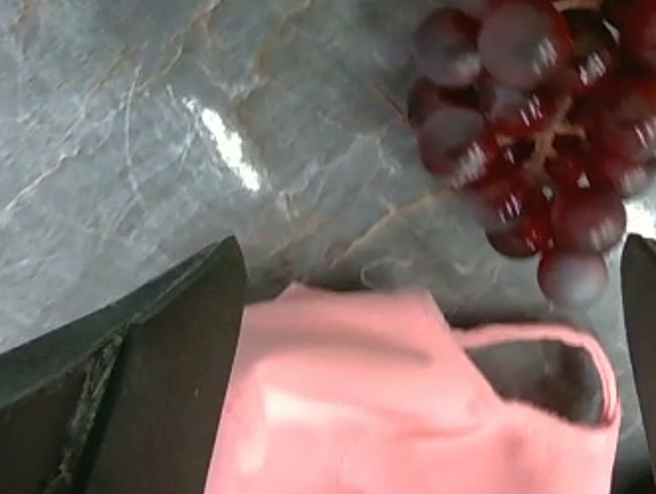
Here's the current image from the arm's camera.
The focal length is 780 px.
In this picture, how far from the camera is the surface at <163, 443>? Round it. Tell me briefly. About 11 cm from the camera.
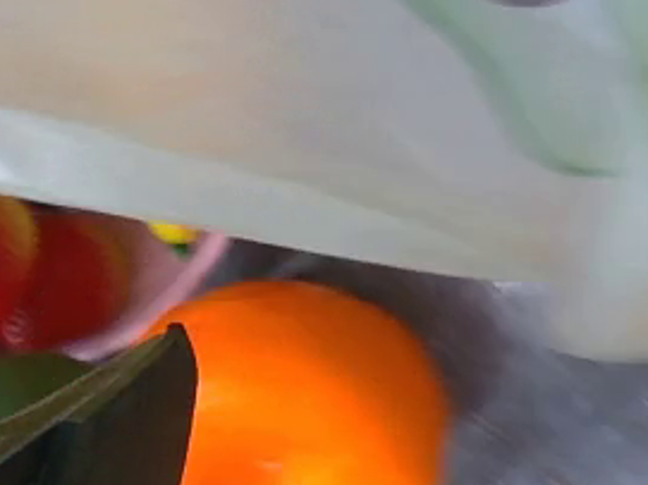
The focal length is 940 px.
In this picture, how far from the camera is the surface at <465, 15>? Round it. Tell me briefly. About 20 cm from the camera.
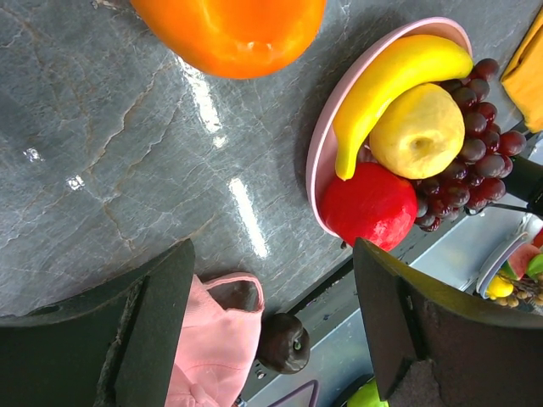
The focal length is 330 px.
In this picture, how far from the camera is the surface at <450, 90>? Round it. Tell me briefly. About 28 cm from the camera.
